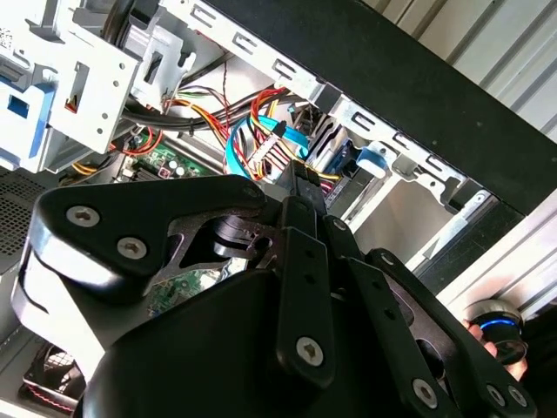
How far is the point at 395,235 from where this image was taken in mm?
291

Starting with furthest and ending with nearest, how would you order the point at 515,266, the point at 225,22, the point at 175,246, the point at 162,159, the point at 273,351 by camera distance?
the point at 515,266, the point at 162,159, the point at 225,22, the point at 175,246, the point at 273,351

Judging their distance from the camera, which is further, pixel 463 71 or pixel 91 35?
pixel 463 71

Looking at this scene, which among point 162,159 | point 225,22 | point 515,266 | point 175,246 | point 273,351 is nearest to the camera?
point 273,351

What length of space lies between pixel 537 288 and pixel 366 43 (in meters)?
0.421

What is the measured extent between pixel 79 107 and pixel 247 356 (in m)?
0.185

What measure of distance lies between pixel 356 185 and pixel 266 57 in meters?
0.091

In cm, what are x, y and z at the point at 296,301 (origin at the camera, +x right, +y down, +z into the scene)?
(0.4, 2.0, 7.4)

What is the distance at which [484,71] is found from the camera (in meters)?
0.316

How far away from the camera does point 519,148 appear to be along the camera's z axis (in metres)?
0.171

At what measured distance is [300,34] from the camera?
0.156 m

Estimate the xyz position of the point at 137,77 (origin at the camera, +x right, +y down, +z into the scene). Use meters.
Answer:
(-0.116, -0.107, 0.284)

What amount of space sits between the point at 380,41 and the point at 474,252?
131mm

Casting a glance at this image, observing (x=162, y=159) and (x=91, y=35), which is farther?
(x=162, y=159)

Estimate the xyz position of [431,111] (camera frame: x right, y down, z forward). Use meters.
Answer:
(0.075, -0.047, 0.166)

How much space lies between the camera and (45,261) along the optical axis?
68 mm

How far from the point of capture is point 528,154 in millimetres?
172

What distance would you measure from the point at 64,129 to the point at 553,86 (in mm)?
403

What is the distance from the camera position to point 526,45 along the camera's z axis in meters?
0.304

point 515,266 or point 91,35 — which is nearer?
point 91,35

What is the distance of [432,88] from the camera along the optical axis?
161 millimetres

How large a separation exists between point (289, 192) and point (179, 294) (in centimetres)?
35.6

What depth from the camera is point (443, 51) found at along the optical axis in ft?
1.022
